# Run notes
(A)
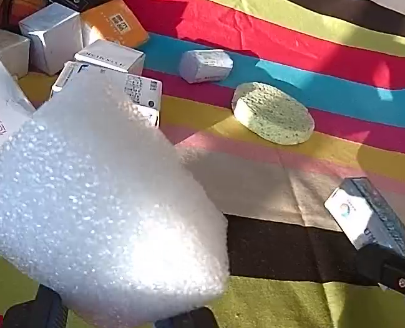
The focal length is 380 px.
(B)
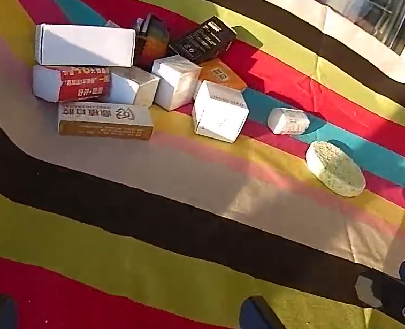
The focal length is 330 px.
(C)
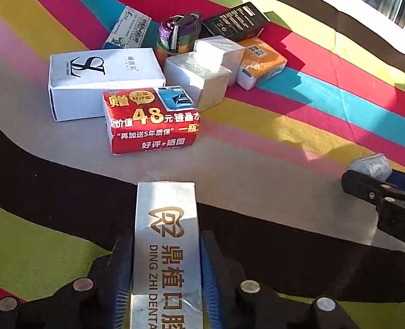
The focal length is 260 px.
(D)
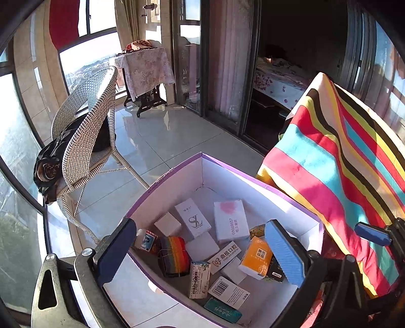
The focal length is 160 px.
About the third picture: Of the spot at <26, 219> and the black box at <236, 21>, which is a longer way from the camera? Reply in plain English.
Looks like the black box at <236, 21>.
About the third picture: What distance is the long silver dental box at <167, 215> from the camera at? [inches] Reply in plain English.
That's 4.7 inches.
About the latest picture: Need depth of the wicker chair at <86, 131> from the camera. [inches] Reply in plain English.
Depth: 14.1 inches.
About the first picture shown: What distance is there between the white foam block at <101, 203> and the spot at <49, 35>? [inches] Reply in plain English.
About 9.3 inches.
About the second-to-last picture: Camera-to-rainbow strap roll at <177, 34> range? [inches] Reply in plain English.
That's 7.9 inches.
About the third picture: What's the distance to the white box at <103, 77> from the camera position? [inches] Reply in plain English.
6.3 inches.
